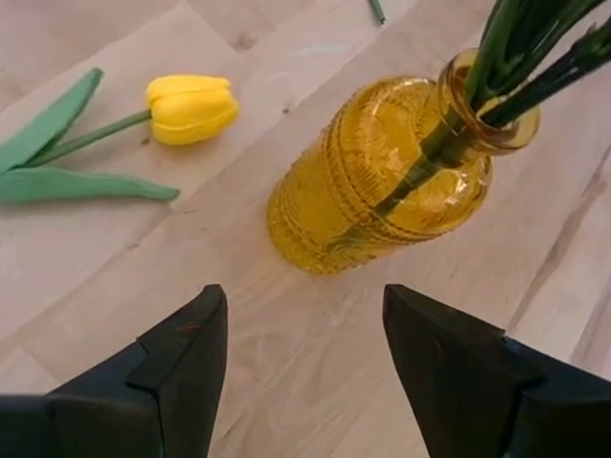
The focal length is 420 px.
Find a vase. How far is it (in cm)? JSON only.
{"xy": [378, 180], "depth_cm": 14.4}
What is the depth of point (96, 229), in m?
0.200
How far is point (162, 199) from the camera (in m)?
0.211
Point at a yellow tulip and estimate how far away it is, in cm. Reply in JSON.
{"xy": [188, 107], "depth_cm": 19.9}
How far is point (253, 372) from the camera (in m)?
0.203
